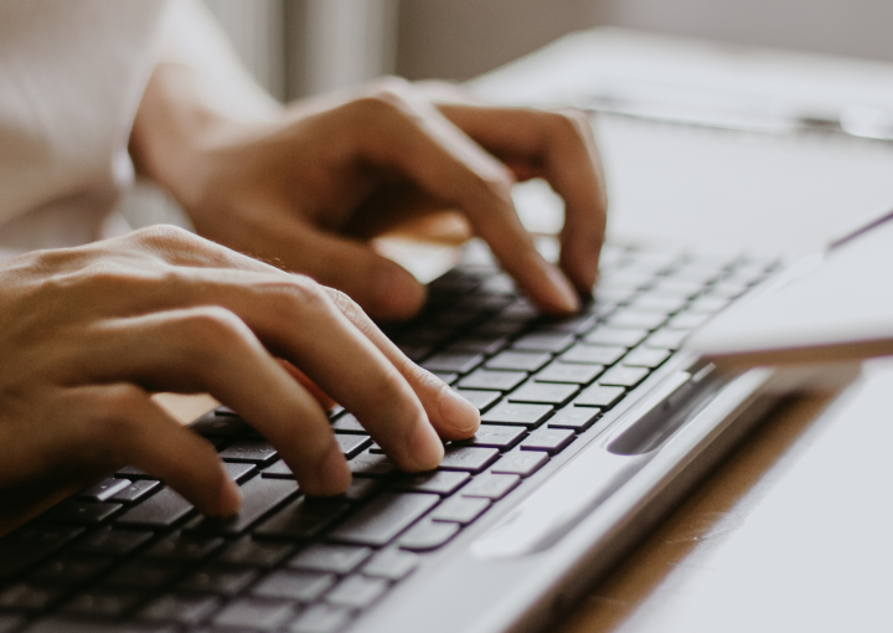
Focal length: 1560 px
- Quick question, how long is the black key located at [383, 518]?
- 3.0 cm
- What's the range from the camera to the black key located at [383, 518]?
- 41.4 cm
